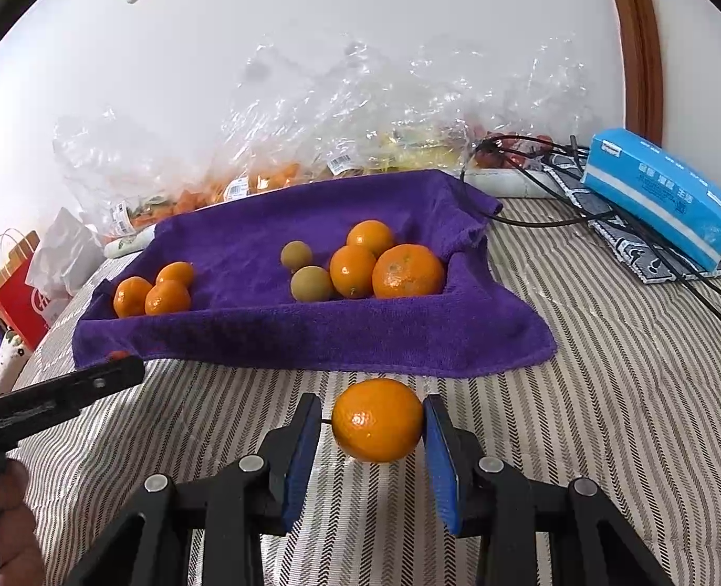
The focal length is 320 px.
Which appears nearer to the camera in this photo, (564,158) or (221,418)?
(221,418)

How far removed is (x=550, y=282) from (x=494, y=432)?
0.122 meters

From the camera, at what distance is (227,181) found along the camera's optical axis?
44.5cm

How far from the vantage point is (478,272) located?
0.170 metres

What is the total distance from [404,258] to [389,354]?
54 mm

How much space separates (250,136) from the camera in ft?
1.362

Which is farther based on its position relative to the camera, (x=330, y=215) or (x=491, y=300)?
(x=330, y=215)

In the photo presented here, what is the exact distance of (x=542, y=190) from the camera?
0.953 feet

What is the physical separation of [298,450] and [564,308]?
17.8 cm

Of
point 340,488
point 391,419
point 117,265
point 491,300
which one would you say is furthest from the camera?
point 117,265

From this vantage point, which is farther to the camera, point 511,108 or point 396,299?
point 511,108

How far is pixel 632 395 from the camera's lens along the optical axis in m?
0.118

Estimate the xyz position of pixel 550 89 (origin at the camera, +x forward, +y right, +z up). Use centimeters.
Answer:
(32.4, 25.5, 28.8)

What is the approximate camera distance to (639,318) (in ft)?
0.503

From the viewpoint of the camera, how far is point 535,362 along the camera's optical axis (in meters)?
0.149

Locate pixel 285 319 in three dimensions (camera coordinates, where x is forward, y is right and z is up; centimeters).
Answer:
(16.8, -4.0, -1.4)

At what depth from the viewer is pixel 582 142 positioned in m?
0.393

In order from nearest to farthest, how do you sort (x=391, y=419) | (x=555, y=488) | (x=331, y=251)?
(x=555, y=488), (x=391, y=419), (x=331, y=251)

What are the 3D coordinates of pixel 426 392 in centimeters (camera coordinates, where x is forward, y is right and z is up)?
(15.3, 3.3, -4.9)

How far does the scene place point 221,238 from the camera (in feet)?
1.137

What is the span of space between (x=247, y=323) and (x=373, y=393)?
3.83 inches

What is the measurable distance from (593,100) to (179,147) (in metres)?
0.676

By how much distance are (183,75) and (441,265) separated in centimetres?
53.0
